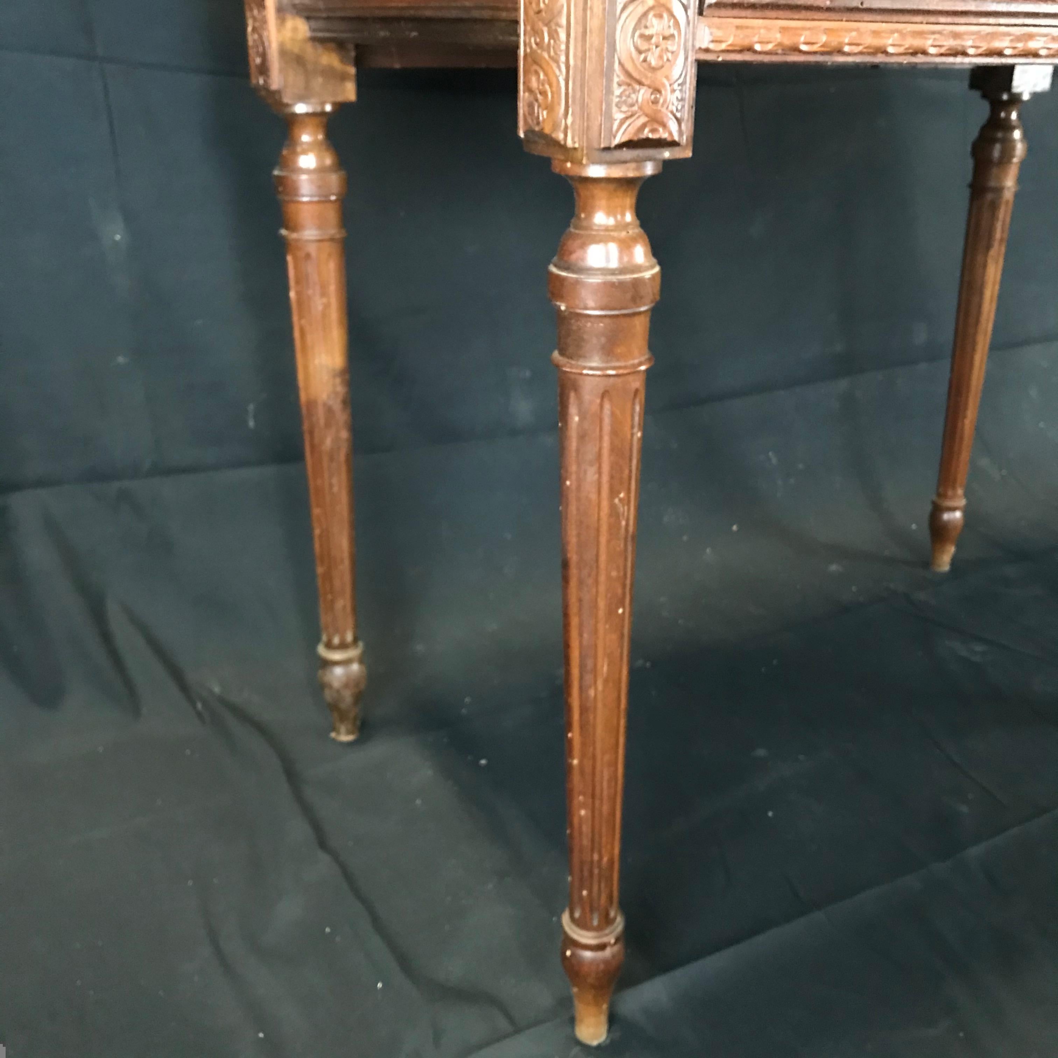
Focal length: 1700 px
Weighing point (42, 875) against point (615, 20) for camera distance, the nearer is point (615, 20).
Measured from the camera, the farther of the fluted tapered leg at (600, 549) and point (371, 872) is point (371, 872).
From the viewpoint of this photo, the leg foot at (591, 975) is 109.9 cm away.
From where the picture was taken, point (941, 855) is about 131.2 cm away.
